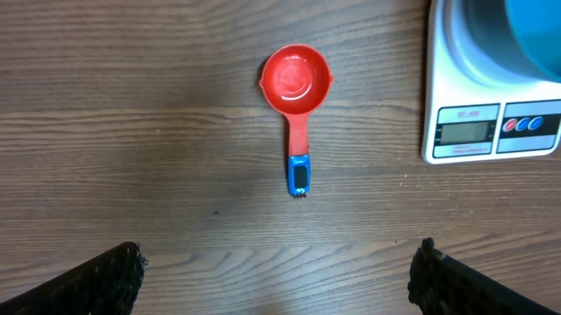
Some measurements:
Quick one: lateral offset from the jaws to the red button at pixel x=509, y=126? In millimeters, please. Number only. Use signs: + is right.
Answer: 243
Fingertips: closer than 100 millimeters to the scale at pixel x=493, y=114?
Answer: No
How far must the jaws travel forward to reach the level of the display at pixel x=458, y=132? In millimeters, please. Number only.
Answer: 208
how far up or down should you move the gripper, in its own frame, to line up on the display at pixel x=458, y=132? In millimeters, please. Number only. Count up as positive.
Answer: -34
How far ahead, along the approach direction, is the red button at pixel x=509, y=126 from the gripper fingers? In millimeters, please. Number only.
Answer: 214
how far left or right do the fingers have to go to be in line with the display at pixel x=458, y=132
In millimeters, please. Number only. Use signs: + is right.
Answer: 186
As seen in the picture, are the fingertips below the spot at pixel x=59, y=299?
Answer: No
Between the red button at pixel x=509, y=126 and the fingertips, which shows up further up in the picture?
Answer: The red button at pixel x=509, y=126
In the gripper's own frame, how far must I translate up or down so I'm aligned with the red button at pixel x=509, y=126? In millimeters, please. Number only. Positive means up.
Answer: -29
